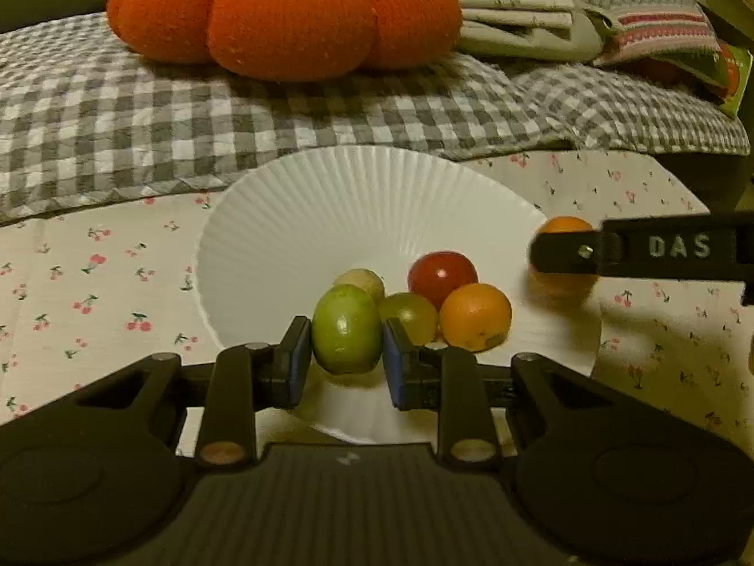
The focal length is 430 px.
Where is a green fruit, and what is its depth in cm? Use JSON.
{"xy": [346, 329], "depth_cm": 14.0}
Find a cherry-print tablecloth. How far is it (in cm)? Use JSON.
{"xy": [39, 289], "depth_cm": 21.5}
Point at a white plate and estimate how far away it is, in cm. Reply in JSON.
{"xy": [296, 209], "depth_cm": 24.7}
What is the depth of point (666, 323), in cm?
22.9
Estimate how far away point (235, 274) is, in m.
0.196
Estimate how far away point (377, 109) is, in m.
0.345
